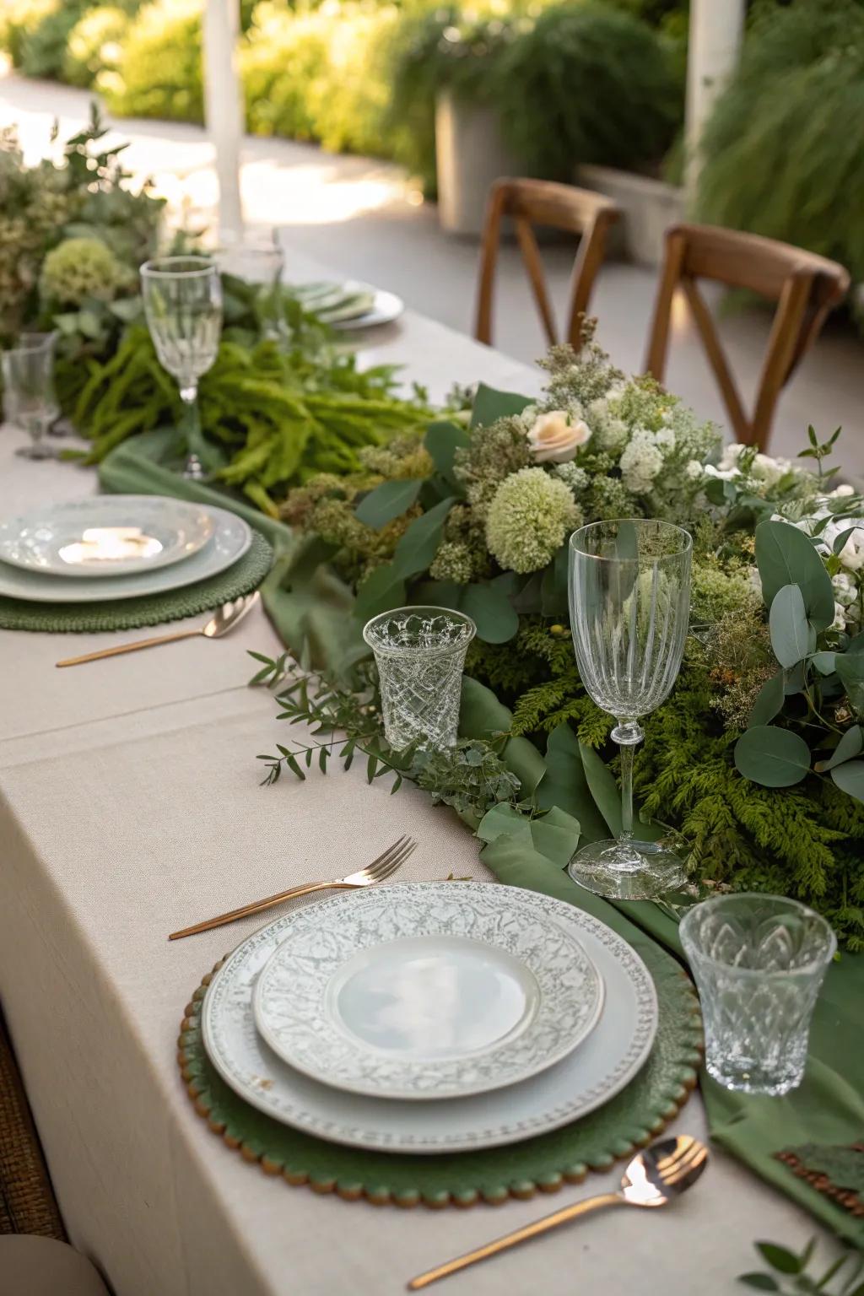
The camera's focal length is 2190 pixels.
How far is it from the green foliage sprig at (364, 735) over to the crystal wine glass at (629, 672) in cm?
28 cm

Which is larger when measured along its greatest length, the stacked plate setting at (432, 1017) or the cut crystal tumbler at (757, 986)?
the stacked plate setting

real length of the crystal wine glass at (629, 672) in cm?
24 cm

From this photo, how wide is the green foliage sprig at (364, 735) in cm?
8 cm

How far does the stacked plate setting at (432, 1017) sit from the cut crystal tumbler at (757, 986) in cm?
19 cm

